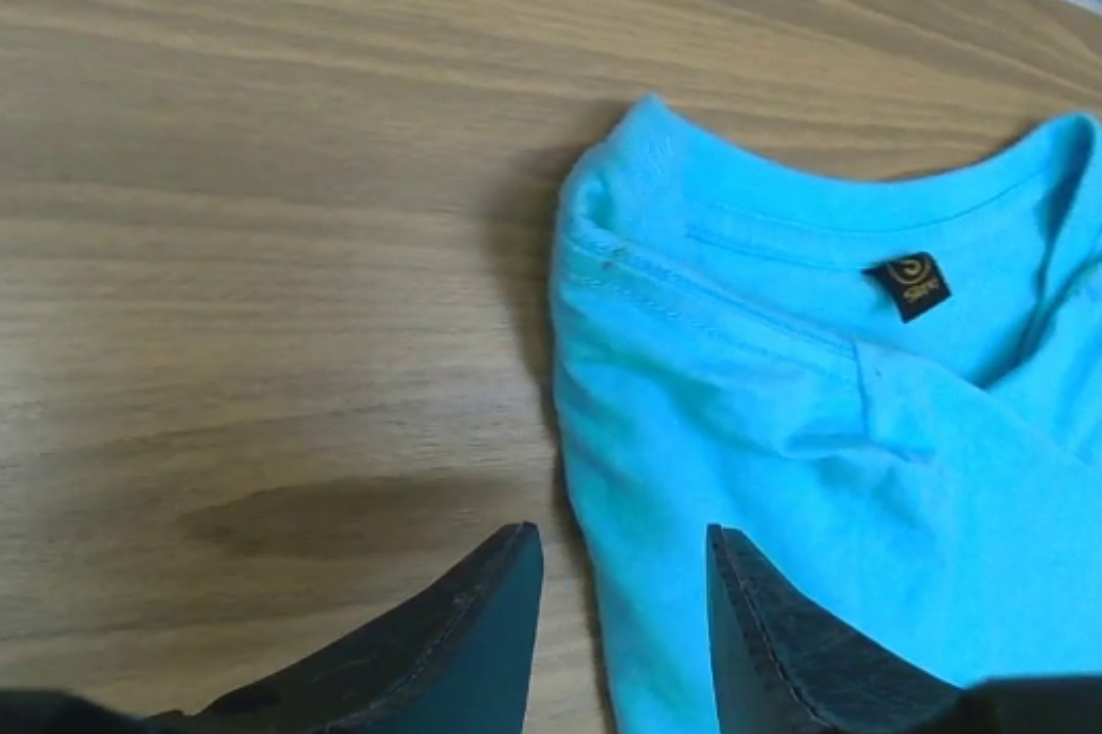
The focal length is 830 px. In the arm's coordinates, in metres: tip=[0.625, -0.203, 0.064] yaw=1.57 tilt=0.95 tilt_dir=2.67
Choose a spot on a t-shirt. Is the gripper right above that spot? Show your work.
T-shirt: pixel (948, 470)
Spot straight below the gripper: (542, 515)
Error right in the image ≈ 0.110 m
Error up in the image ≈ 0.005 m
Image right, in the arm's axes = (cos(yaw), sin(yaw)) = (cos(1.57), sin(1.57)) = (0.001, 1.000)
Image up, in the arm's axes = (-sin(yaw), cos(yaw)) = (-1.000, 0.001)
Move = error right * image right + error up * image up = 0.110 * (0.001, 1.000) + 0.005 * (-1.000, 0.001) = (-0.005, 0.110) m
Target = tip + move = (0.625, -0.203) + (-0.005, 0.110) = (0.620, -0.093) m
Length of the move = sqrt((-0.005)^2 + 0.110^2) = 0.110 m
Lined up (within 0.02 m)? 0.110 >= 0.02, so no
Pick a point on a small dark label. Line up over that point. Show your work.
Small dark label: pixel (910, 278)
Spot straight below the gripper: (542, 515)
Error right in the image ≈ 0.099 m
Error up in the image ≈ 0.055 m
Image right, in the arm's axes = (cos(yaw), sin(yaw)) = (cos(1.57), sin(1.57)) = (0.001, 1.000)
Image up, in the arm's axes = (-sin(yaw), cos(yaw)) = (-1.000, 0.001)
Move = error right * image right + error up * image up = 0.099 * (0.001, 1.000) + 0.055 * (-1.000, 0.001) = (-0.055, 0.099) m
Target = tip + move = (0.625, -0.203) + (-0.055, 0.099) = (0.570, -0.104) m
Length of the move = sqrt((-0.055)^2 + 0.099^2) = 0.113 m
Lined up already (within 0.02 m)? 0.113 >= 0.02, so no
